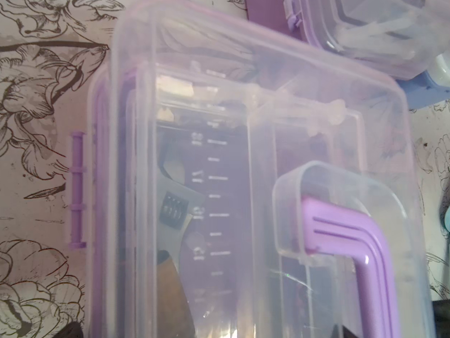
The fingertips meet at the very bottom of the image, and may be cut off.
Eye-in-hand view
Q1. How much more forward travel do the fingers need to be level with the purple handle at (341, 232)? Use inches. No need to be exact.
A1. 1

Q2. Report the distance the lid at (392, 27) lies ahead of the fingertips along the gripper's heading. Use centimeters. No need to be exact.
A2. 15

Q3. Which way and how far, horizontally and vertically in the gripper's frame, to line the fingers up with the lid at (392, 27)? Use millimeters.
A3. right: 137, up: 114

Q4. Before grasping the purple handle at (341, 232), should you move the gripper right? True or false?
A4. true

